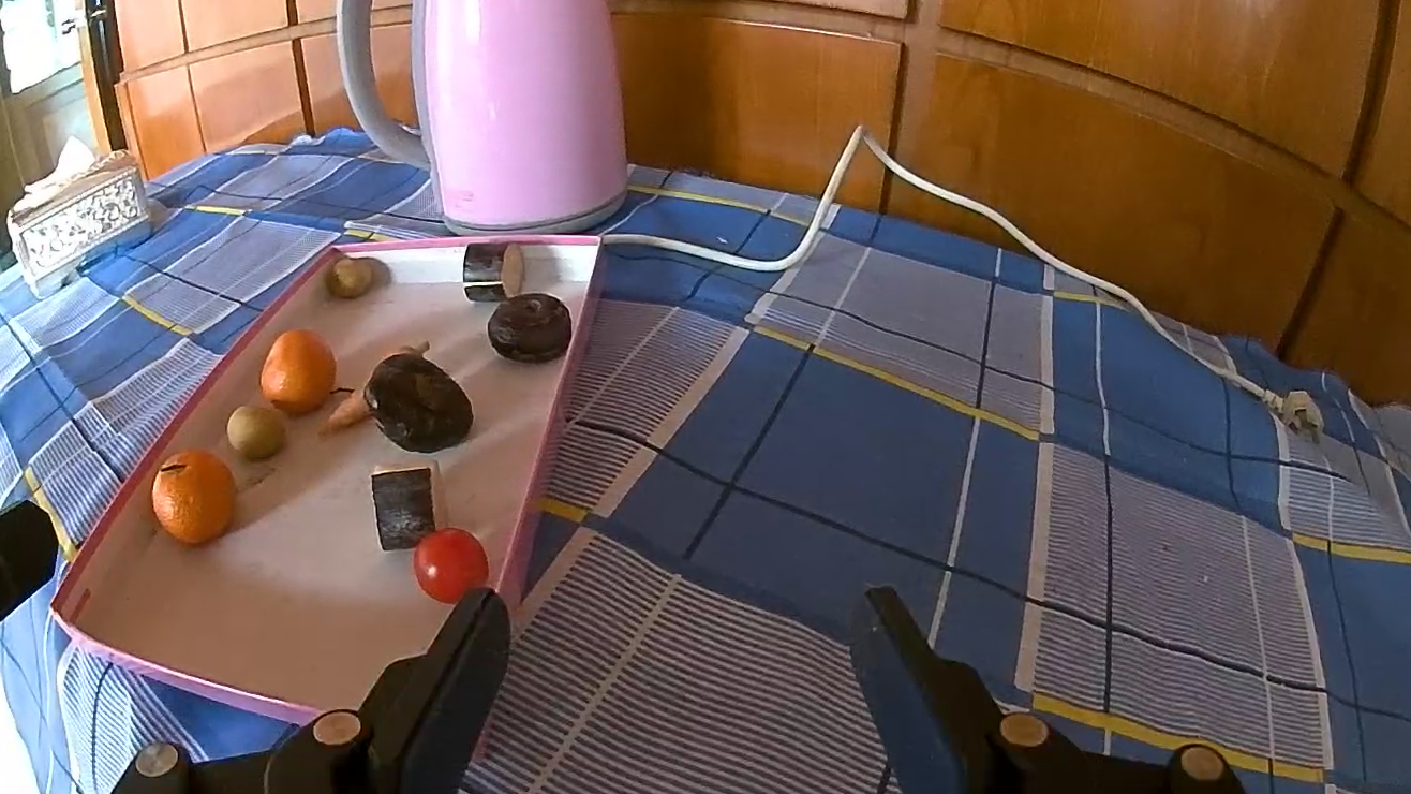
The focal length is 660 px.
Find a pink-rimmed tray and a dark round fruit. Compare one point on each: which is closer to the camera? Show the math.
Pink-rimmed tray: at (284, 617), depth ≈ 20.4 cm
Dark round fruit: at (529, 326), depth ≈ 31.6 cm
Comparison: 20.4 < 31.6
Closer: pink-rimmed tray
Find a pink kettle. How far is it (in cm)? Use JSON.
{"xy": [517, 84], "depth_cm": 37.3}
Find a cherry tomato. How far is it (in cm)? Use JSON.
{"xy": [451, 563], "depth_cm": 20.5}
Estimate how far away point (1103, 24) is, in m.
0.338
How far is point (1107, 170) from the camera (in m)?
0.400
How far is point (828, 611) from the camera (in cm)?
22.5
